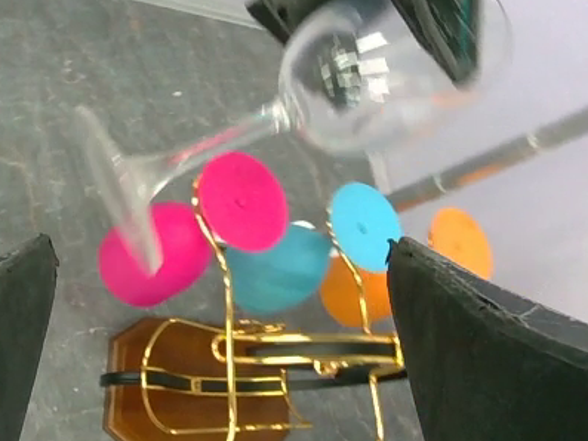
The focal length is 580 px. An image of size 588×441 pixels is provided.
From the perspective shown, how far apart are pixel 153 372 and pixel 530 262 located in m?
0.462

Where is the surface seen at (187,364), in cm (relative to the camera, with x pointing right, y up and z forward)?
(-11.5, -15.4, 62.0)

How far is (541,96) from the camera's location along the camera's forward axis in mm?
730

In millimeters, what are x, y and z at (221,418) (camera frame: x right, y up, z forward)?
(-79, -211, 625)

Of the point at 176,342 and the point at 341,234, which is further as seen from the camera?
the point at 176,342

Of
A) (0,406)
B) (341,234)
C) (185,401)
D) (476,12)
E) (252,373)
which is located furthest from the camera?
(252,373)

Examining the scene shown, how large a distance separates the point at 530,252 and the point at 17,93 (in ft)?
2.081

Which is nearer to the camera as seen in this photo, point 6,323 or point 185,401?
point 6,323

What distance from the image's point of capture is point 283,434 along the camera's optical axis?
0.665 meters

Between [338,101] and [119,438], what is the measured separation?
1.489 ft

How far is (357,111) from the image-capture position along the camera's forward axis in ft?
0.813

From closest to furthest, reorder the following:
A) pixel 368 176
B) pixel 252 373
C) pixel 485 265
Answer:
pixel 485 265 → pixel 252 373 → pixel 368 176

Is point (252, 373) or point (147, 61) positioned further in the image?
point (147, 61)

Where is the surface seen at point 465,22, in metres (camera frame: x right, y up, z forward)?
(0.066, 0.077, 0.229)

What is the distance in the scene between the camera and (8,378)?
111mm

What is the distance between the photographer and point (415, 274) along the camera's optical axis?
13.3 centimetres

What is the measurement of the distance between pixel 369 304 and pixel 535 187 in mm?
271

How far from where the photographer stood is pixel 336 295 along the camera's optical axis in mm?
610

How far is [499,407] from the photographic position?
0.312ft

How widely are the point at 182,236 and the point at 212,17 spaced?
1.715ft

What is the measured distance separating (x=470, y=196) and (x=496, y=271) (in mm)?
104

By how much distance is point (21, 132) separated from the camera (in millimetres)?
617

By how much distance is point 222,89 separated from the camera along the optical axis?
2.664ft
